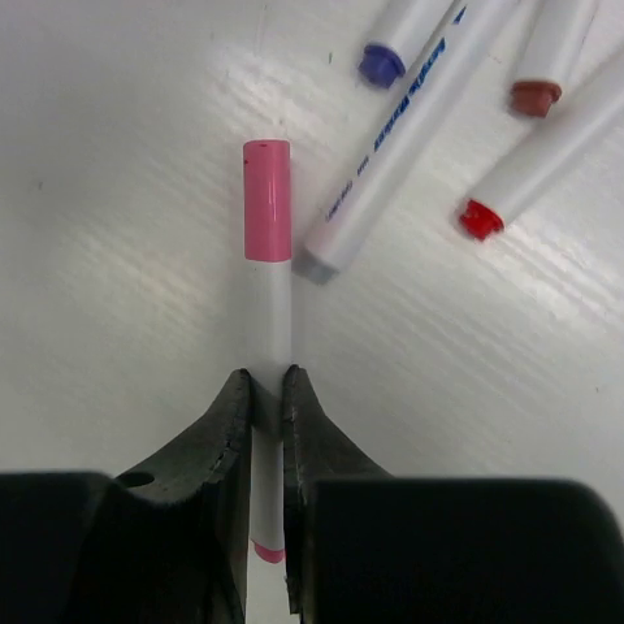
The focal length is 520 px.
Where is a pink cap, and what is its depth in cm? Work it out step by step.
Pixel: (268, 155)
Endpoints: (267, 139), (267, 261)
Size in pixels = 261 − 139 = 122 px
Actual size ≈ 3.0 cm
Depth = focal length × actual size ÷ size in pixels = 520 × 3.0 ÷ 122 = 12.8 cm
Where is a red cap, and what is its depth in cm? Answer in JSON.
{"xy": [479, 220], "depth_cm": 14.4}
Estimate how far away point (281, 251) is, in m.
0.131
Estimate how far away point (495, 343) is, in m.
0.157
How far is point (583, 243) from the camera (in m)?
0.150
